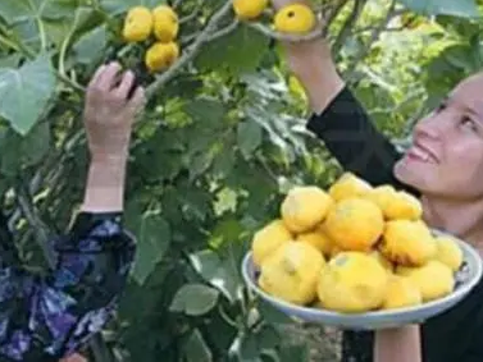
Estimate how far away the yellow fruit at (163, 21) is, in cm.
132.3
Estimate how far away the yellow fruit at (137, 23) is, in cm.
130.2
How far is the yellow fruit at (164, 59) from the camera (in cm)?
134.1
